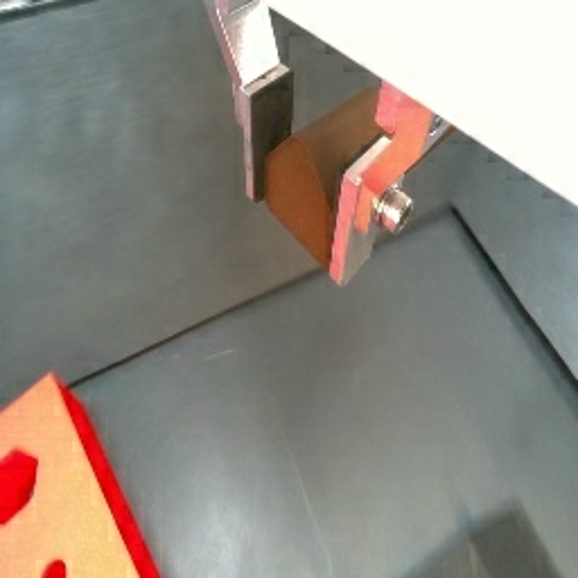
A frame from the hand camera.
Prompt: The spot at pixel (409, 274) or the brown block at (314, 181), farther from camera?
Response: spot at pixel (409, 274)

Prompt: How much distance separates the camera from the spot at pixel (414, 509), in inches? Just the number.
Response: 10.7

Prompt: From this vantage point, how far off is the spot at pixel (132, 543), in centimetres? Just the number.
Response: 23.1

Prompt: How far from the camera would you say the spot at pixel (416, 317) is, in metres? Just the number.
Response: 0.341

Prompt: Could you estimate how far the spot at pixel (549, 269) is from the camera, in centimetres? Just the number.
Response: 32.7

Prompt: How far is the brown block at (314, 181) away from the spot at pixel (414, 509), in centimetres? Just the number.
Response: 23.1

